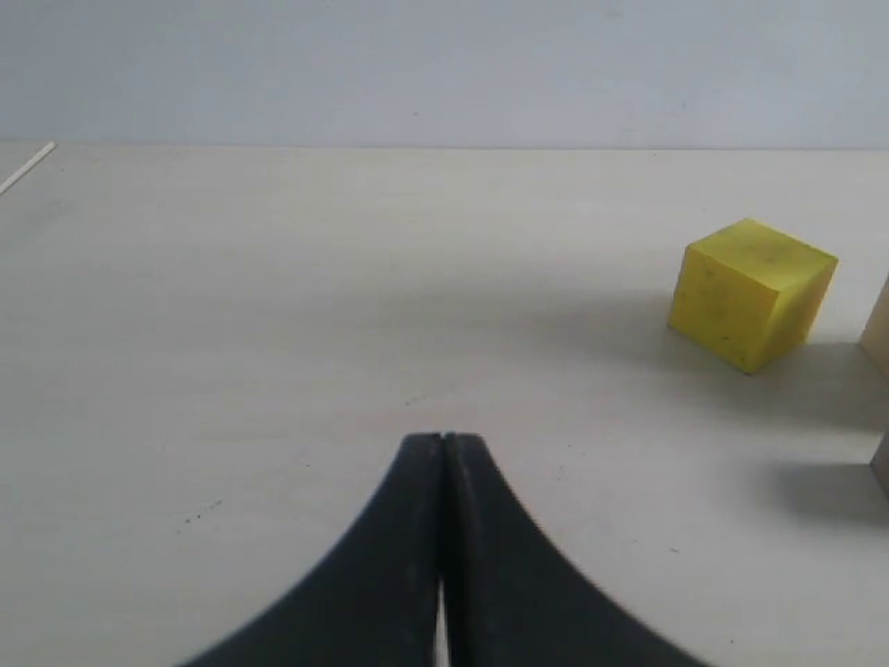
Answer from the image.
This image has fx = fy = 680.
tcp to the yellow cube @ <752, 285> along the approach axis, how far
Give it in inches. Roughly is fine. 10 in from the fingertips.
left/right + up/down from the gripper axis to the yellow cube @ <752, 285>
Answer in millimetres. You'd move 167 mm right and 51 mm down.
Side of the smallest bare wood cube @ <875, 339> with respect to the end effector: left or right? Right, I think.
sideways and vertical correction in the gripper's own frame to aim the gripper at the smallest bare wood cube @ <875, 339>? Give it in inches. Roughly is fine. Move 10 in right and 4 in down.
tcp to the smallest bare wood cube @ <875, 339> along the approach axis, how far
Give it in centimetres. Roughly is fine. Approximately 27 cm.
